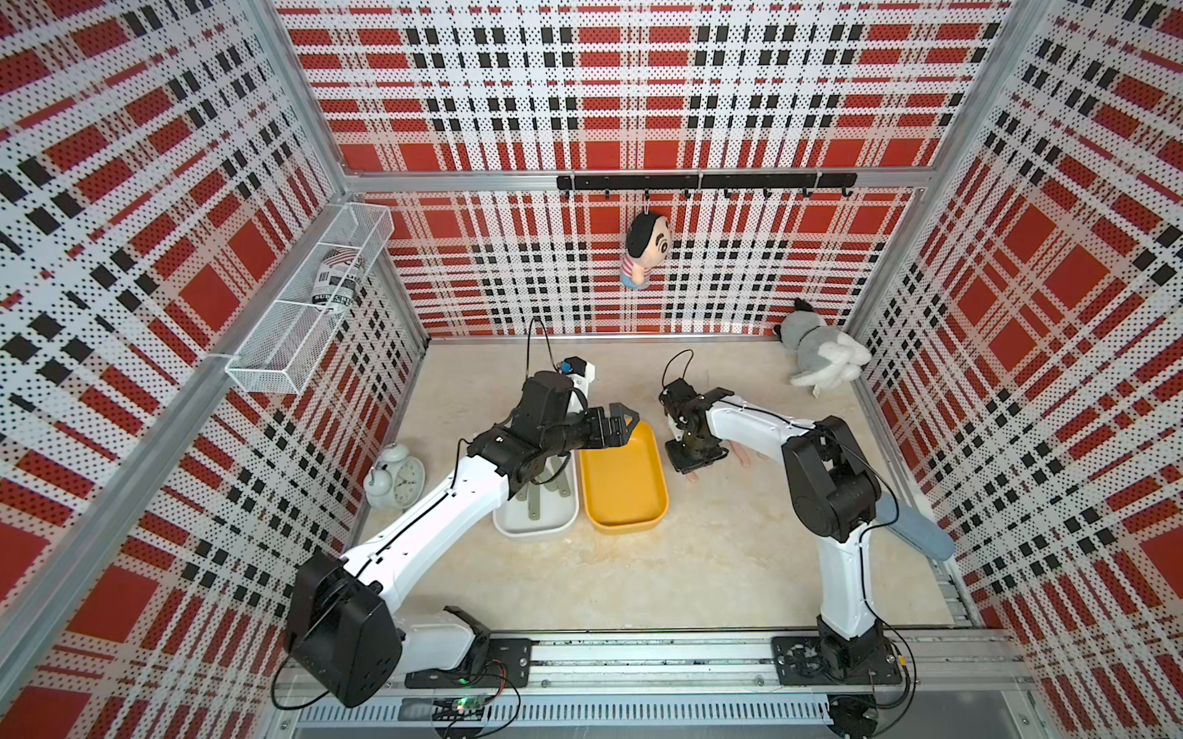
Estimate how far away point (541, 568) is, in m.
0.855
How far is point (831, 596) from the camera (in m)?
0.633
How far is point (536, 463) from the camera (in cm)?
58.6
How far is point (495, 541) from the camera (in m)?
0.882
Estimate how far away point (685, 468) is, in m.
0.886
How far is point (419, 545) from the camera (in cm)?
45.1
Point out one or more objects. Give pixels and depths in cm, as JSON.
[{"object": "grey white plush toy", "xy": [828, 357], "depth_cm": 104.1}]
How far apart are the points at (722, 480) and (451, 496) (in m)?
0.628
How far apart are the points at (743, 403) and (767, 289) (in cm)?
58.5
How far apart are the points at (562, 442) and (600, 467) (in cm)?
33.6
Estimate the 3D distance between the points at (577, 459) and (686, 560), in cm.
28.9
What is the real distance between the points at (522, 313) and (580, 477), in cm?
54.0
